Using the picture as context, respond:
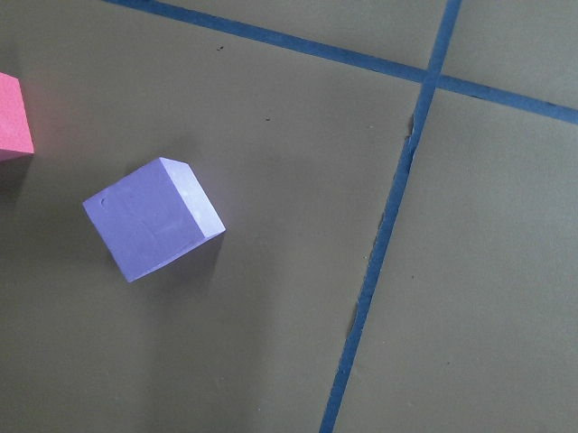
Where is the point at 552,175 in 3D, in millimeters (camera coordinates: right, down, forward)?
(193, -29, 306)

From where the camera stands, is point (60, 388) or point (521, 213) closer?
point (521, 213)

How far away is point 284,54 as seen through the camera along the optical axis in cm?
31.4

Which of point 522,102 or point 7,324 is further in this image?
point 7,324

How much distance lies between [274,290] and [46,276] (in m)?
0.184

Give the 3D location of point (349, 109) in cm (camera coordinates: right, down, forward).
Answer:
(4.4, -7.9, 31.3)

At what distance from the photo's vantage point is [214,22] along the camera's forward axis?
315 millimetres

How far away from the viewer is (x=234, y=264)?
12.82 inches

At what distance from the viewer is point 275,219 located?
32.1 cm

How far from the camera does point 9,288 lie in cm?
33.9

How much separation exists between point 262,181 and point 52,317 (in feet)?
0.668

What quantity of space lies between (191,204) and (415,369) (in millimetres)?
210

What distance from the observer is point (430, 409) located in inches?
12.69

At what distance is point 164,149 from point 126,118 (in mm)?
38

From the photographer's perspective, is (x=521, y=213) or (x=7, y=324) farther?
(x=7, y=324)

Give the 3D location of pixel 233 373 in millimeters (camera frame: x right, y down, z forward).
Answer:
(-45, 125, 331)

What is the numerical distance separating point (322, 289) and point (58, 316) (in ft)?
0.705

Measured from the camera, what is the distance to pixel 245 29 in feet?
1.031

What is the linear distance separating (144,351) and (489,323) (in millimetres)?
269

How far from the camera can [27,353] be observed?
341 mm

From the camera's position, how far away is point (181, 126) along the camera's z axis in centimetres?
32.2
